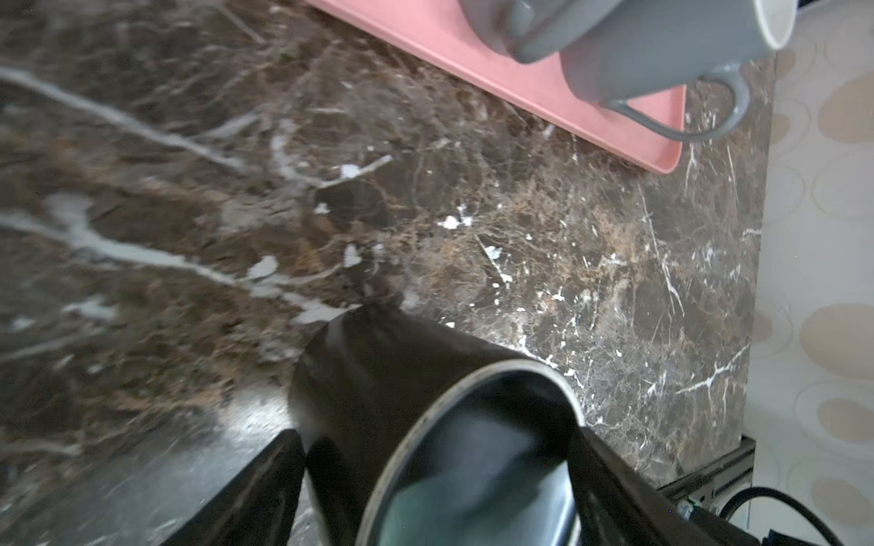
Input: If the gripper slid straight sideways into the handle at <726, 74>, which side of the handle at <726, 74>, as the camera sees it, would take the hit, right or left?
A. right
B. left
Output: B
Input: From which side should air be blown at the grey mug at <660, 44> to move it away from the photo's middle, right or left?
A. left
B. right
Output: A
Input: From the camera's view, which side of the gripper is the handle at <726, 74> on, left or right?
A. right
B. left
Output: A
